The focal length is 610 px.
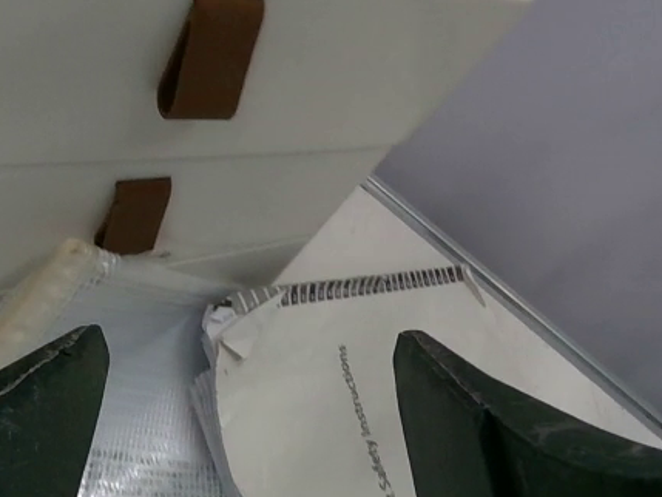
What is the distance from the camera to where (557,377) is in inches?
19.31

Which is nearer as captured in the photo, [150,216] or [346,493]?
[150,216]

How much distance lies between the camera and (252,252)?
0.29 metres

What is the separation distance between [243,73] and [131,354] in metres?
0.20

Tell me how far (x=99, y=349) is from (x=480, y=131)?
419 mm

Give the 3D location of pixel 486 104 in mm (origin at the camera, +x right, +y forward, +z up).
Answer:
(120, 491, 112)

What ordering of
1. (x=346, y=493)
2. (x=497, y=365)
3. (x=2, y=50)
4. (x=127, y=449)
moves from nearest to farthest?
(x=2, y=50)
(x=127, y=449)
(x=346, y=493)
(x=497, y=365)

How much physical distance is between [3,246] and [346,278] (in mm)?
255

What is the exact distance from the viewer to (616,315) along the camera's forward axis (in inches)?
21.50

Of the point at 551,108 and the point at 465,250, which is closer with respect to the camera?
the point at 551,108

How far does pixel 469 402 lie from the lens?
0.318 feet

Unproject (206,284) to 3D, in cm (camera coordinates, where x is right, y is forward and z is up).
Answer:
(-6.4, 30.3, -1.8)

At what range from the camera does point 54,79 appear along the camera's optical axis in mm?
147

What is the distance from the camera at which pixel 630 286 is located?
52.7 centimetres

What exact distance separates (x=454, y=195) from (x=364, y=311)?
17.4 cm

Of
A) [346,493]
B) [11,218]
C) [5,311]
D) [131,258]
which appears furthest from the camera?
[346,493]

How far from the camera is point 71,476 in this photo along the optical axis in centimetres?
12.1

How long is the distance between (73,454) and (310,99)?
0.14 meters

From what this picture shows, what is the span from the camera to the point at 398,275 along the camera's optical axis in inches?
17.87

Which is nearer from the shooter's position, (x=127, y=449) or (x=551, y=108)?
(x=127, y=449)

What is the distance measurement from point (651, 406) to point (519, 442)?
1.819 feet

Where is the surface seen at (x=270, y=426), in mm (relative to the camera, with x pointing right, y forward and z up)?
(-33, 328, -98)

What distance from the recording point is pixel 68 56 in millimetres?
143
